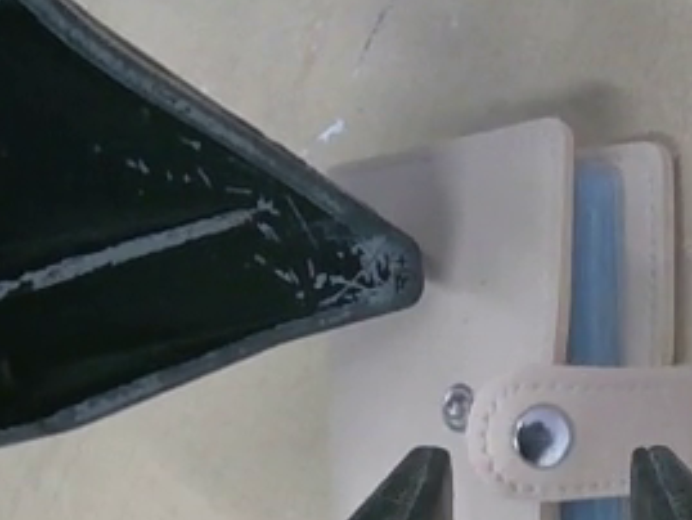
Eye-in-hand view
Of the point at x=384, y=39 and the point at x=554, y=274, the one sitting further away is the point at x=384, y=39.
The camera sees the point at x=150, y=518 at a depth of thirty-one centimetres.
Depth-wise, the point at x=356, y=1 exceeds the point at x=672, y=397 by eight centimetres.
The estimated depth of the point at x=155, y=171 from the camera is eighteen centimetres.
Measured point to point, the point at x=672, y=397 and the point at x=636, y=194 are four centimetres apart.
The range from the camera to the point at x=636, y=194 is twenty centimetres.
